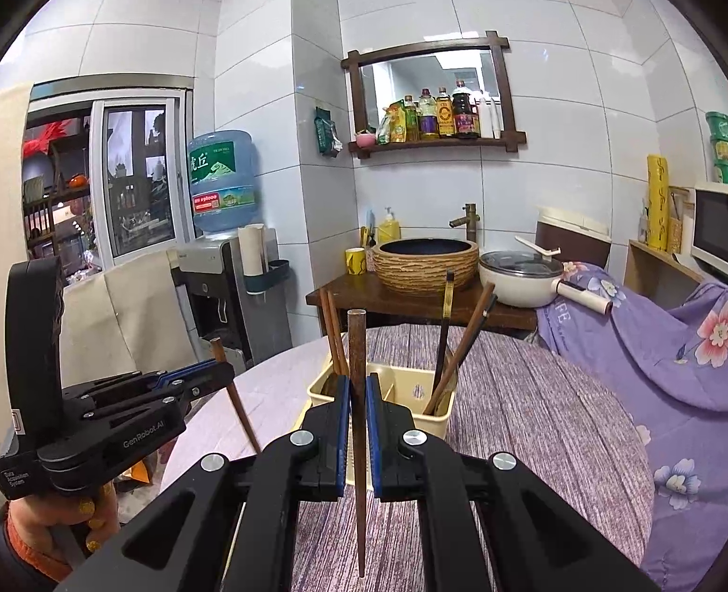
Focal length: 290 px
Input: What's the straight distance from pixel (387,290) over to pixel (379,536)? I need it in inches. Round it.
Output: About 33 in.
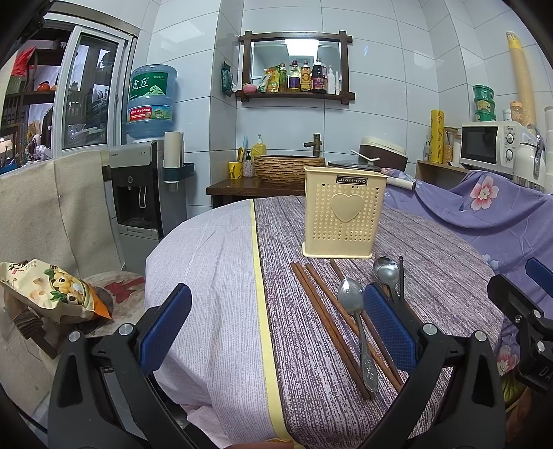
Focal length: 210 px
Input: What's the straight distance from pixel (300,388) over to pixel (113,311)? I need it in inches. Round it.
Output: About 16 in.
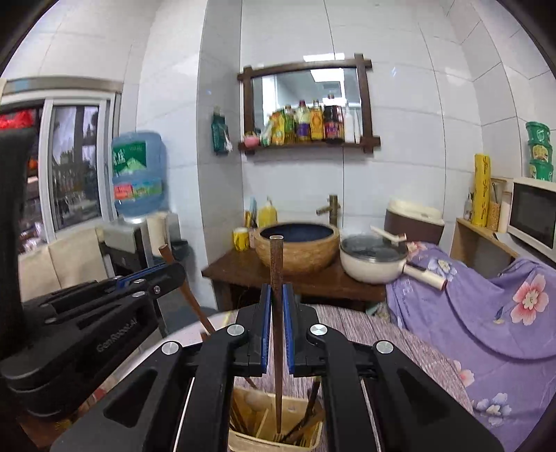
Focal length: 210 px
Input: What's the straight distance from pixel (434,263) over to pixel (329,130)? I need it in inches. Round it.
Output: About 29 in.
